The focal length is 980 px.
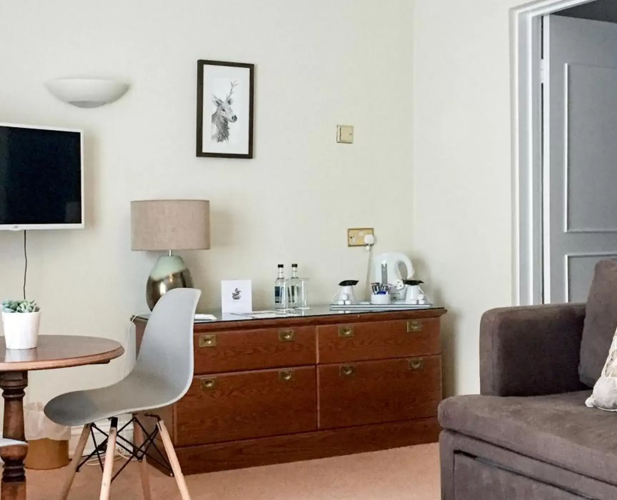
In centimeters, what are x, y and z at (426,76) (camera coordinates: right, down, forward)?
(64, -95, 533)

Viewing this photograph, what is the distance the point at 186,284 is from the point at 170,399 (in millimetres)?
1117

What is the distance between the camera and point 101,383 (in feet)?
15.4

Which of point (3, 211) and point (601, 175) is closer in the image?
point (3, 211)

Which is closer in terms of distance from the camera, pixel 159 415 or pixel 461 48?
pixel 159 415

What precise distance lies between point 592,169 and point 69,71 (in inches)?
103

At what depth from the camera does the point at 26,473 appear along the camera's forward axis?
422 cm

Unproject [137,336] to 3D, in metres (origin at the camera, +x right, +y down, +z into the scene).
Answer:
(-0.80, 0.40, 4.59)

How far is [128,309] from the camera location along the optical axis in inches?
187

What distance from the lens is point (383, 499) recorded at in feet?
12.7

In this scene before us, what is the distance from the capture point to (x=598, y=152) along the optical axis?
4925 millimetres

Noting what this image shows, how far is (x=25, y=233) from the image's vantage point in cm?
452

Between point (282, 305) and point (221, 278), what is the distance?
0.36 meters

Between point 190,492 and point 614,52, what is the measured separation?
9.87 feet

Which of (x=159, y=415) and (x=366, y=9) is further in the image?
(x=366, y=9)

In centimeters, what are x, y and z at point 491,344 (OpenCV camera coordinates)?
(65, 34, 349)

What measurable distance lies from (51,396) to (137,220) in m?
0.93

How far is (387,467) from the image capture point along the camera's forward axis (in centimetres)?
437

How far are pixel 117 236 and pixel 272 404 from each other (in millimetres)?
1101

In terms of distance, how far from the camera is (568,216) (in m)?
4.84

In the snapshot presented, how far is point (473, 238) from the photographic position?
16.4ft
